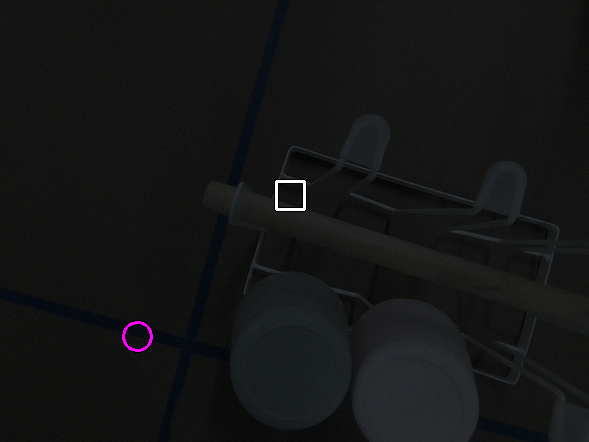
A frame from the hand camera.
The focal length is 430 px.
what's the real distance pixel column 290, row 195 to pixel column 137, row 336 175 mm
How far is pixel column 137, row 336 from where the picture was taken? 357 mm
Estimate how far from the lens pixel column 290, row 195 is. 360 mm
